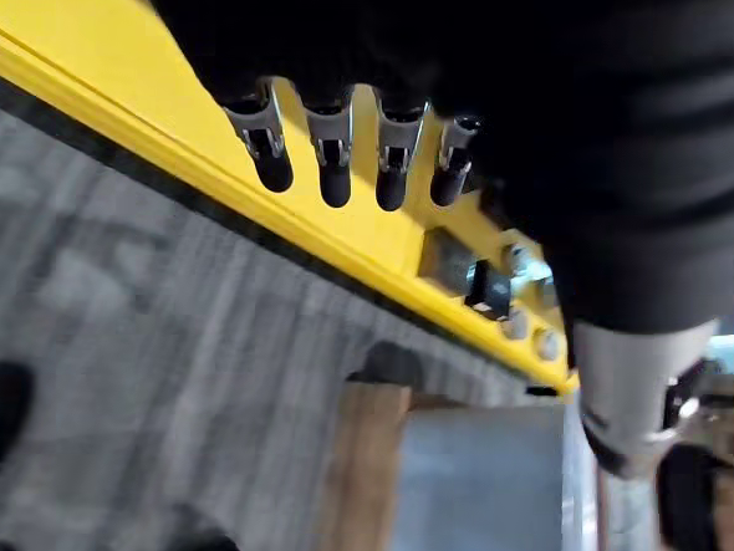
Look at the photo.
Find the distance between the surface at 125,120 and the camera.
Approximately 423 mm
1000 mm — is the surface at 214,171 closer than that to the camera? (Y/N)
Y
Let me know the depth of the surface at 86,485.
Approximately 519 mm
